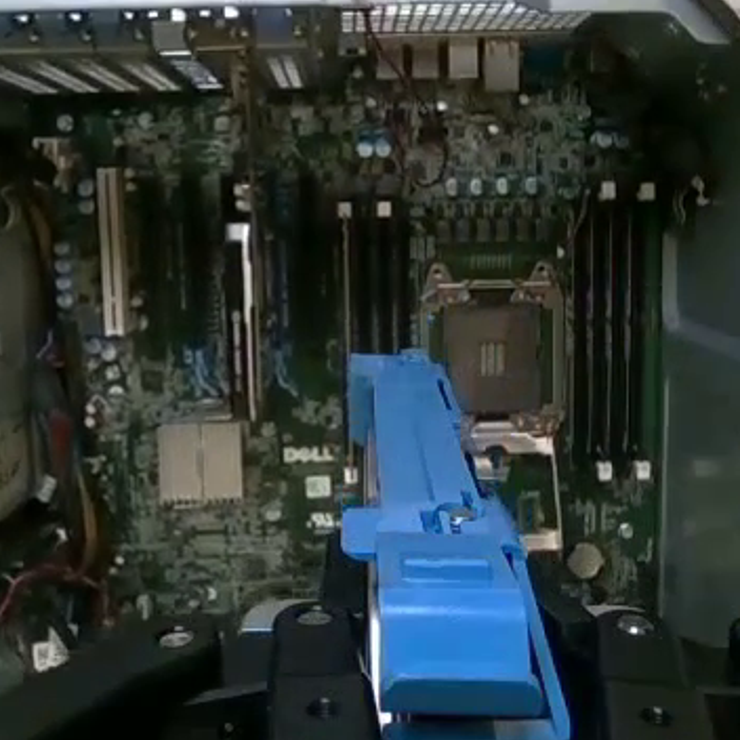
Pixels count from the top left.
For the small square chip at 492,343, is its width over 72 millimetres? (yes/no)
no

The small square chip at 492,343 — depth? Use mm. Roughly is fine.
The small square chip at 492,343 sits about 450 millimetres away.

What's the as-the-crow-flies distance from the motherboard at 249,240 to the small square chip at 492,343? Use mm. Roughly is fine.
Roughly 152 millimetres in a straight line.

